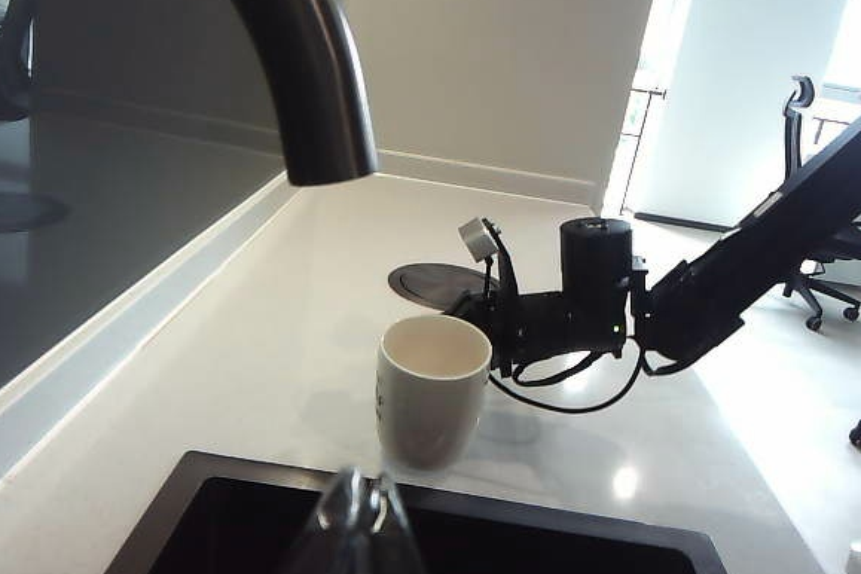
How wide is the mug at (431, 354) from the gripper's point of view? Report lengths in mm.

79

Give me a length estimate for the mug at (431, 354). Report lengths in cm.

11.8

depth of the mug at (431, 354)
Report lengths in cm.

54.4

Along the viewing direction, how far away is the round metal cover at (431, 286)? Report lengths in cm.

87.7

